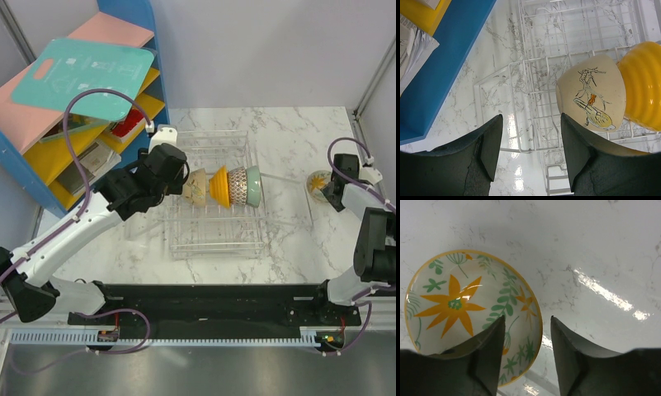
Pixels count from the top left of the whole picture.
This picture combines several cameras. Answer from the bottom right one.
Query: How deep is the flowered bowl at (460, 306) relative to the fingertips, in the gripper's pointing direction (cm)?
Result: 2.5 cm
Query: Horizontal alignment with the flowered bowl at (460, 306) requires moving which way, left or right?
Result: left
